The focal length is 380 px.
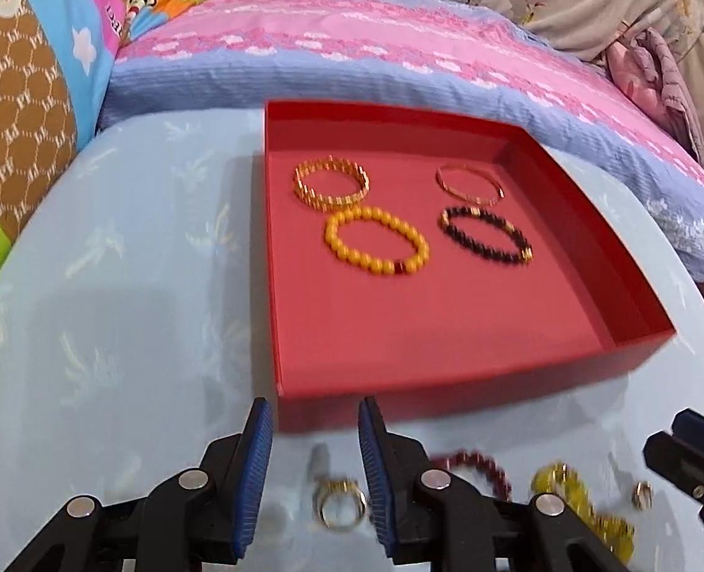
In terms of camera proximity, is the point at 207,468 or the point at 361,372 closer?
the point at 207,468

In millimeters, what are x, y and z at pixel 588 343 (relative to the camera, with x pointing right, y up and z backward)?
(164, -36, -224)

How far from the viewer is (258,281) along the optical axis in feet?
0.713

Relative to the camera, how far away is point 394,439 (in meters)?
0.096

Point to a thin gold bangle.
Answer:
[470, 185]

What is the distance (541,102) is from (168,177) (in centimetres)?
49.8

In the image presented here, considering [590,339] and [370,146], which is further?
[370,146]

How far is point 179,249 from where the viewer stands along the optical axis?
225 millimetres

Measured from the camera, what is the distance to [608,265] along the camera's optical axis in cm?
23.8

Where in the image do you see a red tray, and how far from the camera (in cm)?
(438,364), 19.9 cm

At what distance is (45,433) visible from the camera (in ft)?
0.441

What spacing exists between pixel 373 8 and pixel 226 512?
0.952 m

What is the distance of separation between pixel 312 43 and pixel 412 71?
142mm

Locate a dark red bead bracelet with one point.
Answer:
[478,467]

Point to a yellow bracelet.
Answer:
[587, 507]

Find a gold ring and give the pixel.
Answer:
(340, 505)

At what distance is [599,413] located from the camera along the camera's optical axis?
0.634 feet

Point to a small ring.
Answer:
(641, 495)

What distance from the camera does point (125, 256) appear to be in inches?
8.43

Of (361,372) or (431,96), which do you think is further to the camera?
(431,96)

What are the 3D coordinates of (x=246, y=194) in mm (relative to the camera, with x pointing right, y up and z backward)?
(-76, 68, -268)

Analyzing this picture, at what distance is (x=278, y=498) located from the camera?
145 millimetres

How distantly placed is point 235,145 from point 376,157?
0.123 m
